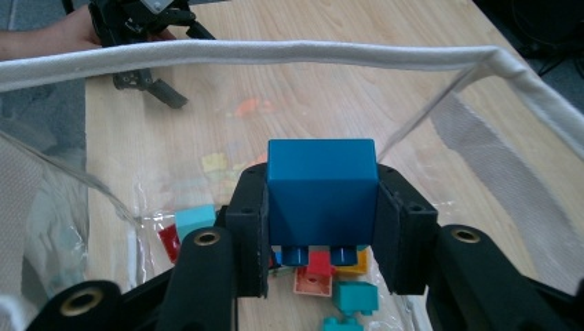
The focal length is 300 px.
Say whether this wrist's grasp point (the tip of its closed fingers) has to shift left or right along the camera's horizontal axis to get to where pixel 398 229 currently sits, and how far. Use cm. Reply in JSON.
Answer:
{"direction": "right", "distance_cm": 1.8}

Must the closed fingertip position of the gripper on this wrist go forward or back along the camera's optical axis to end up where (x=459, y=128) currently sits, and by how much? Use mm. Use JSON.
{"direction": "forward", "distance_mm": 51}

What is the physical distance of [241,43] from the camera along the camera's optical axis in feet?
0.398

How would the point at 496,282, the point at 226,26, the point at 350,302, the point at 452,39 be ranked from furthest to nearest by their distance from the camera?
the point at 452,39 > the point at 226,26 > the point at 350,302 > the point at 496,282

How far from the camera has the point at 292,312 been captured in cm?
26.2

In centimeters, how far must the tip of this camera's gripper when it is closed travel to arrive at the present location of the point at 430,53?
7.5

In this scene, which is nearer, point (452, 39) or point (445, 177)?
point (445, 177)

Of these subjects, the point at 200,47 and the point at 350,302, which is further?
the point at 350,302

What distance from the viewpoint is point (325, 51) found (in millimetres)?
125

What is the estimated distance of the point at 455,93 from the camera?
159 mm

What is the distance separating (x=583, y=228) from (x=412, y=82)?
0.248 metres

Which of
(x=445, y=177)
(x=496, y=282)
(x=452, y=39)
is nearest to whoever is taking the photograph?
(x=496, y=282)

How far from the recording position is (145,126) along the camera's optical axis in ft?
1.101

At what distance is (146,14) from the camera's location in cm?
28.0

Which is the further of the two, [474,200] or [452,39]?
[452,39]

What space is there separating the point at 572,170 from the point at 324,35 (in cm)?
35.4

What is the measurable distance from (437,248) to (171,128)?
0.323 metres

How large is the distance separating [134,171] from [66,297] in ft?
0.932

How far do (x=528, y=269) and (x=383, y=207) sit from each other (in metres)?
0.312

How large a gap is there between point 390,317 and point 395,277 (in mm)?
226

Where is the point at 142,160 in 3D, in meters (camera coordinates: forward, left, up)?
(0.316, 0.157, 0.006)

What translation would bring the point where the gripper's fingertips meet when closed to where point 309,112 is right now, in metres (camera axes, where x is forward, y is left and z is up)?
(0.250, -0.013, 0.074)

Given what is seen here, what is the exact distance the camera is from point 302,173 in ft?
0.296

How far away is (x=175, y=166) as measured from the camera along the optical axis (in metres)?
0.317

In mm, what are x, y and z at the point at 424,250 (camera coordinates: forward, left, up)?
(73, -33, -21)

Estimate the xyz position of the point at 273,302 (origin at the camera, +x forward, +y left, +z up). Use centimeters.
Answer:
(26.4, 1.5, -12.0)

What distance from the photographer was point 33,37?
0.317 m
